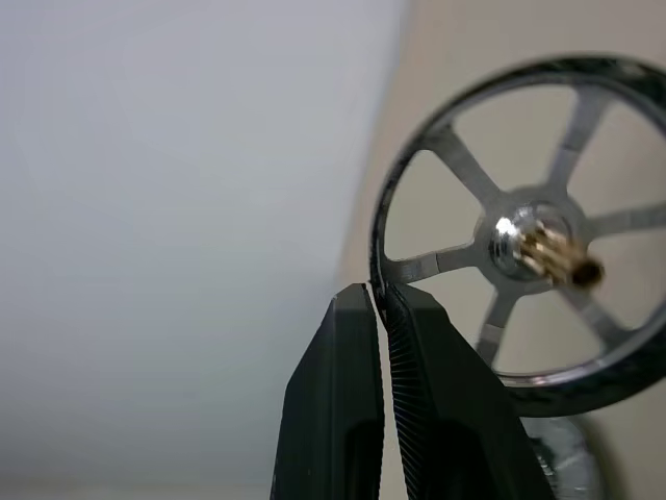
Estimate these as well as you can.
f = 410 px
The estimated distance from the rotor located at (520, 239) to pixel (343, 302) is 1.6 inches.
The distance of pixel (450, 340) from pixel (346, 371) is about 0.8 inches.
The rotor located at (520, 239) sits 3.5 inches from the camera.
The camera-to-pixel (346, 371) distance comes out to 2.6 inches.
